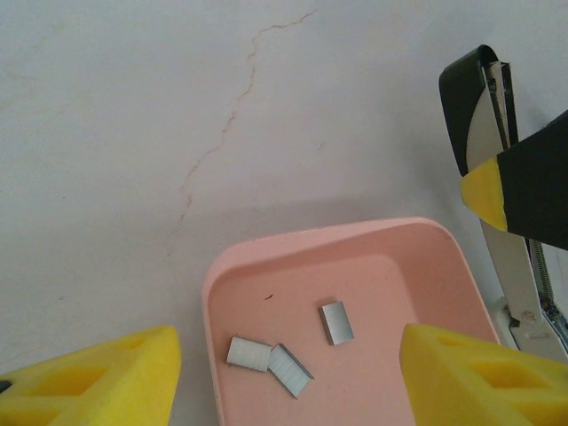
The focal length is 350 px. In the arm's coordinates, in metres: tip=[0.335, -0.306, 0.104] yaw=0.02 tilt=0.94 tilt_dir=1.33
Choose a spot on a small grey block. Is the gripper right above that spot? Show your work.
Small grey block: pixel (249, 354)
Spot straight below the gripper: (236, 358)
Gap right in the picture ≈ 0.006 m
Gap up in the picture ≈ 0.001 m
Picture right, in the arm's axes = (cos(yaw), sin(yaw)) = (cos(0.02), sin(0.02)) = (1.000, 0.020)
Picture up, in the arm's axes = (-sin(yaw), cos(yaw)) = (-0.020, 1.000)
Move = gap right × picture right + gap up × picture up = 0.006 × (1.000, 0.020) + 0.001 × (-0.020, 1.000) = (0.006, 0.001) m
Target = tip + move = (0.335, -0.306) + (0.006, 0.001) = (0.341, -0.305) m
Distance to move = √(0.006² + 0.001²) = 0.006 m
Lined up (within 0.02 m)? 0.006 < 0.02, so yes
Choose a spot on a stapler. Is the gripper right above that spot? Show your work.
Stapler: pixel (476, 84)
Spot straight below the gripper: (236, 358)
Gap right in the picture ≈ 0.104 m
Gap up in the picture ≈ 0.127 m
Picture right, in the arm's axes = (cos(yaw), sin(yaw)) = (cos(0.02), sin(0.02)) = (1.000, 0.020)
Picture up, in the arm's axes = (-sin(yaw), cos(yaw)) = (-0.020, 1.000)
Move = gap right × picture right + gap up × picture up = 0.104 × (1.000, 0.020) + 0.127 × (-0.020, 1.000) = (0.101, 0.129) m
Target = tip + move = (0.335, -0.306) + (0.101, 0.129) = (0.436, -0.177) m
Distance to move = √(0.101² + 0.129²) = 0.164 m
Lined up (within 0.02 m)? 0.164 ≥ 0.02, so no
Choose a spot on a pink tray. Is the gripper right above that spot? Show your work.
Pink tray: pixel (397, 272)
Spot straight below the gripper: (236, 358)
Gap right in the picture ≈ 0.095 m
Gap up in the picture ≈ 0.048 m
Picture right, in the arm's axes = (cos(yaw), sin(yaw)) = (cos(0.02), sin(0.02)) = (1.000, 0.020)
Picture up, in the arm's axes = (-sin(yaw), cos(yaw)) = (-0.020, 1.000)
Move = gap right × picture right + gap up × picture up = 0.095 × (1.000, 0.020) + 0.048 × (-0.020, 1.000) = (0.094, 0.050) m
Target = tip + move = (0.335, -0.306) + (0.094, 0.050) = (0.429, -0.256) m
Distance to move = √(0.094² + 0.050²) = 0.106 m
Lined up (within 0.02 m)? 0.106 ≥ 0.02, so no
